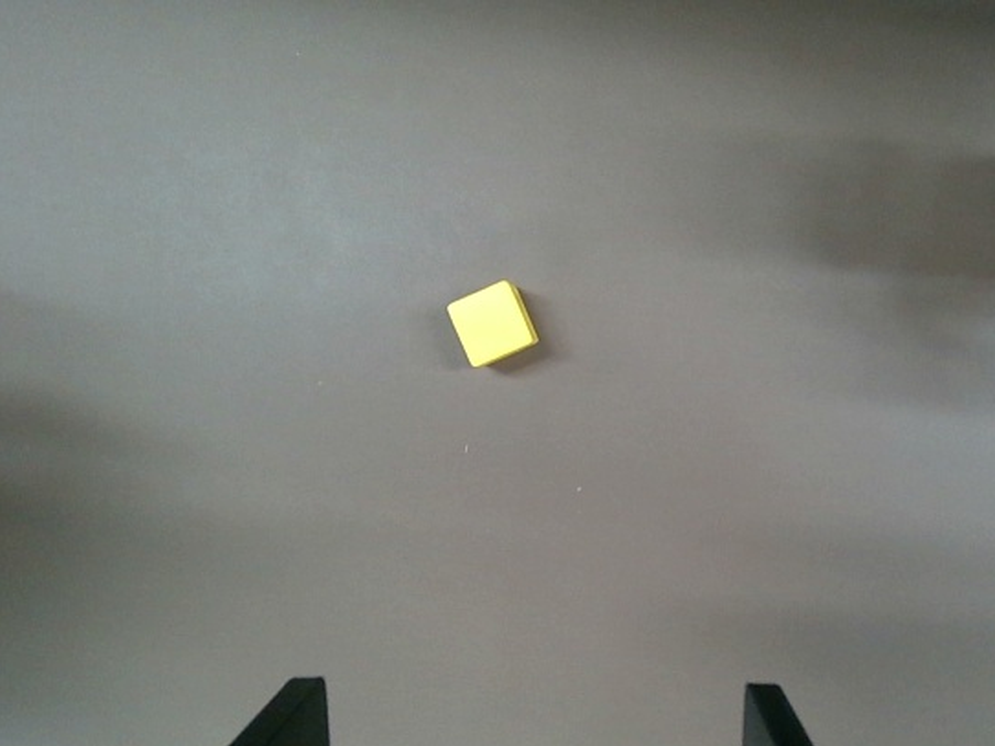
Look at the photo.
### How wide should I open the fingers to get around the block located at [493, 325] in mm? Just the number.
52

